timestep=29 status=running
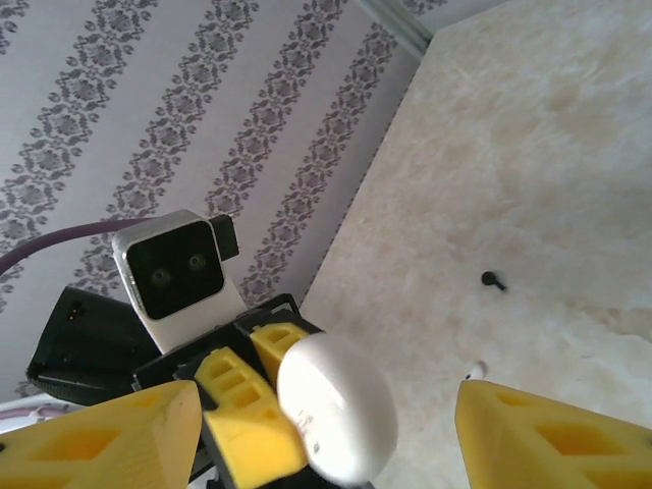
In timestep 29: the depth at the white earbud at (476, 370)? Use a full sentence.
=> The white earbud at (476, 370) is at a depth of 415 millimeters.
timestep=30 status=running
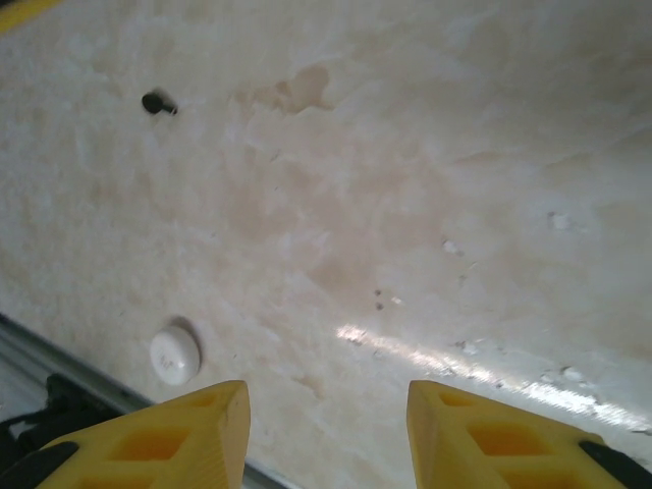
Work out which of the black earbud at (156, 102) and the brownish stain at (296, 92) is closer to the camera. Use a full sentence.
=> When the black earbud at (156, 102) and the brownish stain at (296, 92) are compared by distance to the camera, the closer is the brownish stain.
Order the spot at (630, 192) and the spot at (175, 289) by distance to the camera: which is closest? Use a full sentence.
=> Between the spot at (175, 289) and the spot at (630, 192), the nearer to the camera turns out to be the spot at (630, 192).
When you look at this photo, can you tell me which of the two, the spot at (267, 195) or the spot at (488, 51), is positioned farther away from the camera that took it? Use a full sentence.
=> Of the spot at (267, 195) and the spot at (488, 51), the more remote from the camera is the spot at (267, 195).
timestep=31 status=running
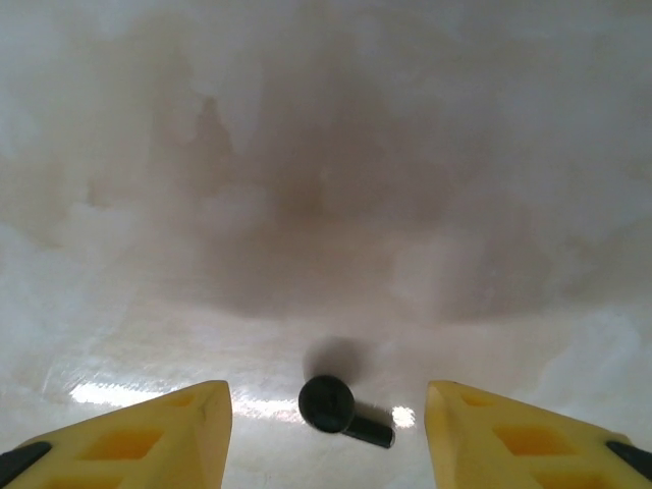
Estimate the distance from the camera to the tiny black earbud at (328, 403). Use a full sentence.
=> From the viewpoint of this photo, the tiny black earbud at (328, 403) is 105 millimeters away.
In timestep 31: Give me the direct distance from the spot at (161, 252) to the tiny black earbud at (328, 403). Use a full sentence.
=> As the crow flies, the spot at (161, 252) to the tiny black earbud at (328, 403) is 59 millimeters.
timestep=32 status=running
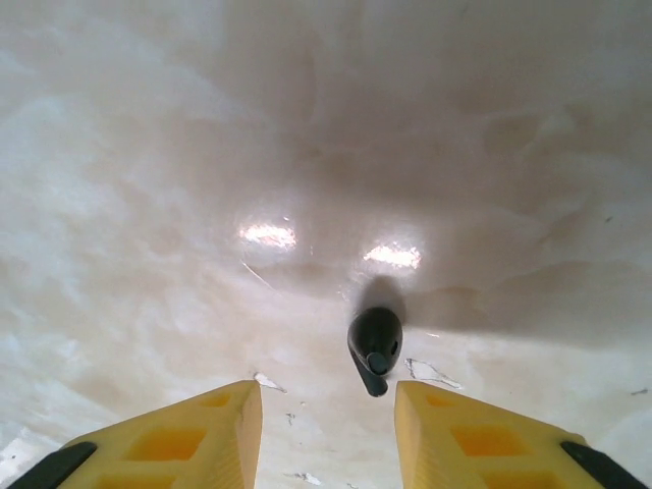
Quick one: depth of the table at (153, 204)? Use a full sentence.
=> The picture puts the table at (153, 204) at a depth of 105 millimeters.
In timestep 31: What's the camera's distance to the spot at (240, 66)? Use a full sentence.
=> The picture puts the spot at (240, 66) at a depth of 90 millimeters.
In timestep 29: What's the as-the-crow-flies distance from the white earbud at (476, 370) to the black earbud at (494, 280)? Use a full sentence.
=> distance from the white earbud at (476, 370) to the black earbud at (494, 280) is roughly 97 millimeters
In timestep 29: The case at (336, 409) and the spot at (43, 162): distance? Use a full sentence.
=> Taking depth into account, the case at (336, 409) and the spot at (43, 162) are 678 millimeters apart.
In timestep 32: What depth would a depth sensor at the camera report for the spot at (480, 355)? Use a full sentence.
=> The spot at (480, 355) appears at a camera distance of 104 millimeters.
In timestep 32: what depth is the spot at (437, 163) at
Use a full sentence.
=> Measured from the camera, the spot at (437, 163) is 82 millimeters away.
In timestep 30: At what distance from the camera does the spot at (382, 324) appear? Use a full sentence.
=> The spot at (382, 324) lies at roughly 238 millimeters from the camera.
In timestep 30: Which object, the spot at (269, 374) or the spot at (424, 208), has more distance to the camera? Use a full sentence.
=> Comparing the spot at (269, 374) with the spot at (424, 208), the object at greater depth is the spot at (269, 374).
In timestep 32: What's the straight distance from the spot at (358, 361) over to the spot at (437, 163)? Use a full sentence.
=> The spot at (437, 163) lies at a distance from the spot at (358, 361) of about 55 millimeters.
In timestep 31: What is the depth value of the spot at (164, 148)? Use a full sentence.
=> From the lens, the spot at (164, 148) is about 96 millimeters away.
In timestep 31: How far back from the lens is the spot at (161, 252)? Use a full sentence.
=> The distance from the camera to the spot at (161, 252) comes out to 104 millimeters.
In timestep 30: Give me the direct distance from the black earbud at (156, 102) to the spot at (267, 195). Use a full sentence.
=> The distance from the black earbud at (156, 102) to the spot at (267, 195) is 125 millimeters.
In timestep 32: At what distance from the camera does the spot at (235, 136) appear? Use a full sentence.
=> The spot at (235, 136) has a depth from the camera of 89 millimeters.
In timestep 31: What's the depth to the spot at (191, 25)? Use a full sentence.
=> Seen from the camera, the spot at (191, 25) lies at a depth of 88 millimeters.
